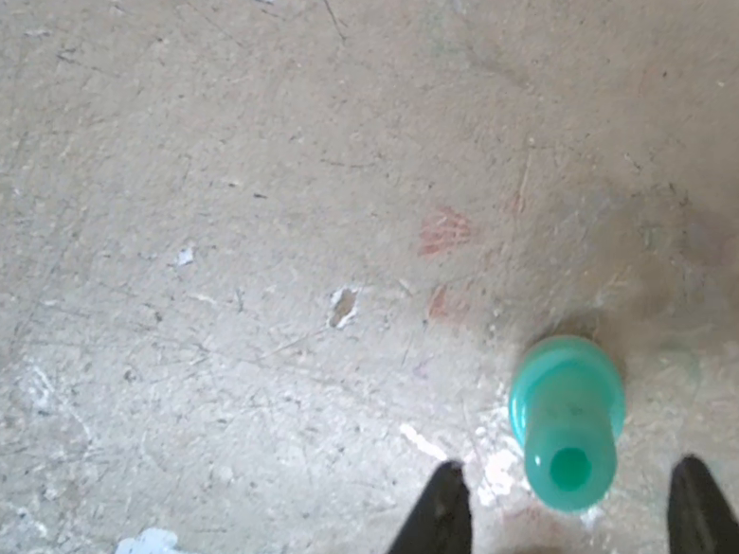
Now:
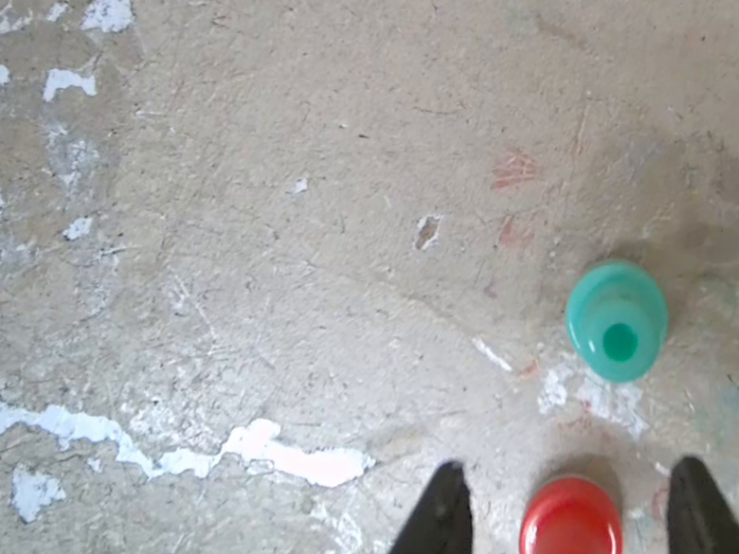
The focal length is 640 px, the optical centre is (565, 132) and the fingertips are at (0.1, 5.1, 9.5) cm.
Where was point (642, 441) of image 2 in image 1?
[596, 529]
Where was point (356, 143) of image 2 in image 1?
[252, 204]
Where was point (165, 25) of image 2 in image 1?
out of view
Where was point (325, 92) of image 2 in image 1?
[209, 143]
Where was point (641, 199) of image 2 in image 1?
[594, 262]
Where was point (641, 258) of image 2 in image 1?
[594, 330]
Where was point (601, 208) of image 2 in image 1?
[547, 274]
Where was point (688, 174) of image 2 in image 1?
[647, 233]
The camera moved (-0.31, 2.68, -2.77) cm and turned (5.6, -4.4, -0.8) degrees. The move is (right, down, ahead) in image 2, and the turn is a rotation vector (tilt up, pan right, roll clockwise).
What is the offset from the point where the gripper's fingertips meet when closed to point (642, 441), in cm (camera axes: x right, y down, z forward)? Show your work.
Same point in image 1: (596, 529)
Lens distortion: small
Corrected for the turn = (596, 529) rotated by (-5.6, 4.4, 0.8) degrees = (643, 625)
Parallax in y = 625 - 441 = 184 px
Pixels from centre = 625 - 132 = 493 px
Depth = (focal length × move down - pixels from centre × move ahead) / parallax = (640 × 2.68 - 493 × (-2.77)) / 184 = (1715.2 - (-1365.61)) / 184 = 3080.81 / 184 = 16.7 cm
Right of the camera ≈ 2.0 cm
Down from the camera ≈ 7.6 cm
Offset = (right, down, depth) - fingertips = (2.0, 7.6, 16.7) - (0.1, 5.1, 9.5) = (1.9, 2.5, 7.2) cm
Between the fingers? no
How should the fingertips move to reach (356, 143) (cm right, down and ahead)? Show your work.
Same point in image 1: (252, 204)
Lens distortion: small
Corrected for the turn = (252, 204) rotated by (-5.6, 4.4, 0.8) degrees = (305, 261)
Parallax in y = 261 - 143 = 118 px
Pixels from centre = 261 - 132 = 129 px
Depth = (focal length × move down - pixels from centre × move ahead) / parallax = (640 × 2.68 - 129 × (-2.77)) / 118 = (1715.2 - (-357.33)) / 118 = 2072.53 / 118 = 17.6 cm
Right of the camera = (x - centre x) × depth / focal length = (356 - 565) × 17.6 / 640 = -5.7 cm
Down from the camera = (y - centre y) × depth / focal length = (143 - 132) × 17.6 / 640 = 0.3 cm
Offset = (right, down, depth) - fingertips = (-5.7, 0.3, 17.6) - (0.1, 5.1, 9.5) = (-5.8, -4.8, 8.1) cm
Between the fingers? no
